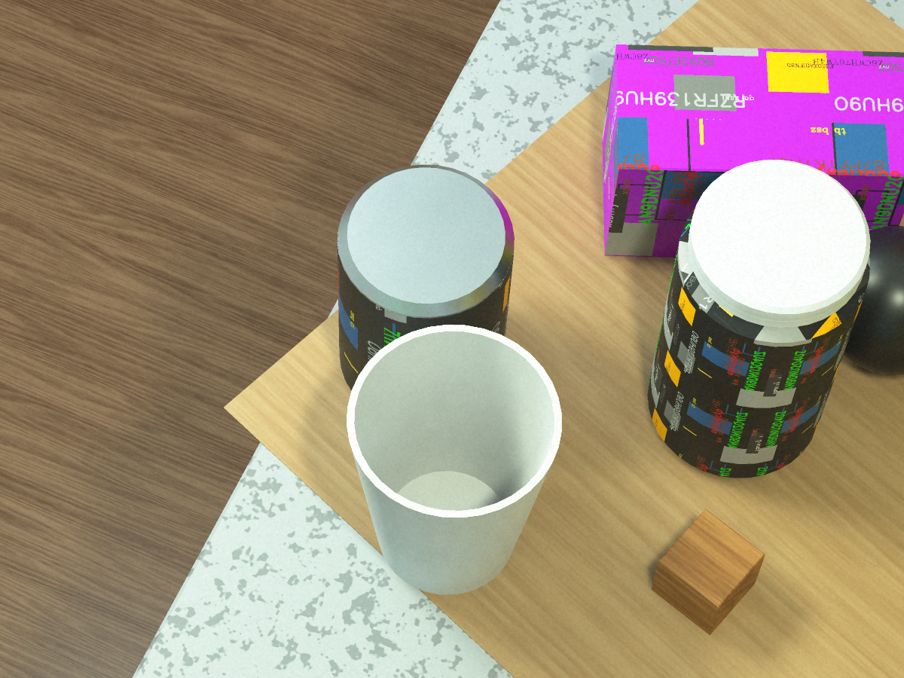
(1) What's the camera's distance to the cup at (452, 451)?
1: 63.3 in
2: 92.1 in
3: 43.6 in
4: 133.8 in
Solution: 3
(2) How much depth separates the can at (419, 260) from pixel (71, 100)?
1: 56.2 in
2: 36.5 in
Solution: 2
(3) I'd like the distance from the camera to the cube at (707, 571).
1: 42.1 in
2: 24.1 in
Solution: 1
